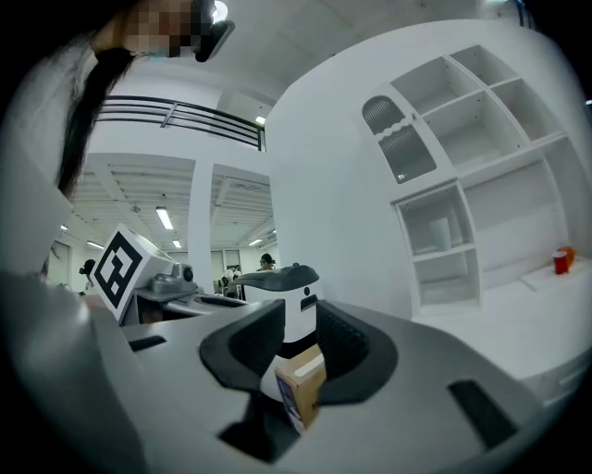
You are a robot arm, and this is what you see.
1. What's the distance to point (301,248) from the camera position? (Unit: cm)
136.8 cm
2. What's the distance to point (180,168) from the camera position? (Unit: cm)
126.8 cm
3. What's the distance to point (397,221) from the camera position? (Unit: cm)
51.8 cm
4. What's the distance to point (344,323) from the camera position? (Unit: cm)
7.1 cm
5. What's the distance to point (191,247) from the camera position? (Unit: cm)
108.7 cm
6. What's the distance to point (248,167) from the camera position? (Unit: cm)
171.7 cm
